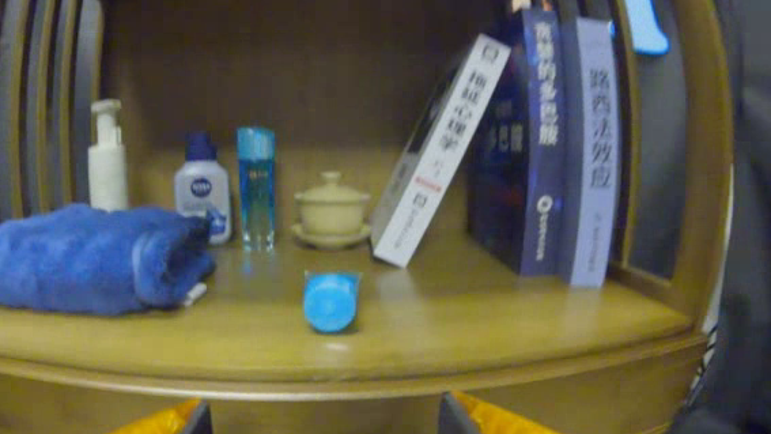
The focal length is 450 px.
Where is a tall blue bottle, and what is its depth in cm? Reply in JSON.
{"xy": [256, 185], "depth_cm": 45.3}
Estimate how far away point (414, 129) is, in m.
0.531
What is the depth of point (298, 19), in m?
0.494
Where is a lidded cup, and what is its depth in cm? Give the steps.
Location: (331, 210)
Opposite edges: (295, 209), (367, 212)
Apparent span = √((367 - 295)² + (212 - 209)²) = 72 px
Actual span ≈ 7.3 cm
Distance from the camera = focal length × actual span / apparent span = 450 × 7.3 / 72 = 45.6 cm
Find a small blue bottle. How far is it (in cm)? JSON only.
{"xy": [331, 301], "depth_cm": 25.6}
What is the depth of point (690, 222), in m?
0.236
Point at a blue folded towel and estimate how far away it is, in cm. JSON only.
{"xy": [84, 257], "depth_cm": 25.5}
